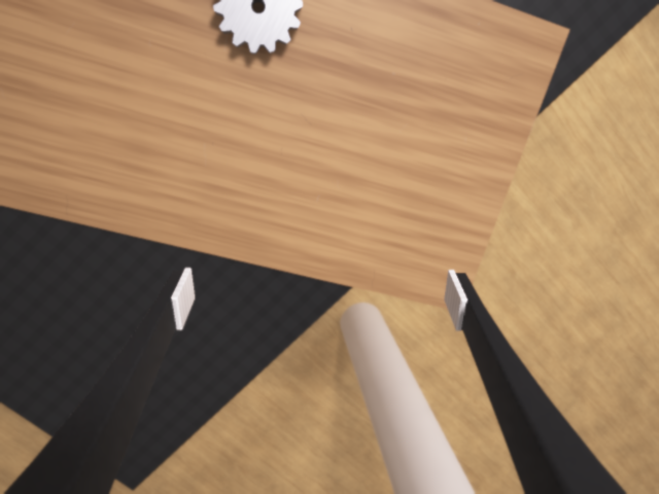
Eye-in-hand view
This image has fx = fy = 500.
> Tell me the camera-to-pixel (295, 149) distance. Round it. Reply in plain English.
The depth of pixel (295, 149) is 34 cm.
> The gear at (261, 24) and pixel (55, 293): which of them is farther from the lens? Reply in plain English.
Depth comparison of the gear at (261, 24) and pixel (55, 293): the farther is pixel (55, 293).
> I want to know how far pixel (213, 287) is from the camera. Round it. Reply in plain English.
The estimated depth of pixel (213, 287) from the camera is 36 cm.
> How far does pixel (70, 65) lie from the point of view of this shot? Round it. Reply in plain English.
Pixel (70, 65) has a depth from the camera of 31 cm.
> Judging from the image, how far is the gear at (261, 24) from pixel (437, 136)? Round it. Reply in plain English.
Measured point to point, the gear at (261, 24) and pixel (437, 136) are 14 cm apart.
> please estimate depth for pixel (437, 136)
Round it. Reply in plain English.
Measured from the camera, pixel (437, 136) is 35 cm away.
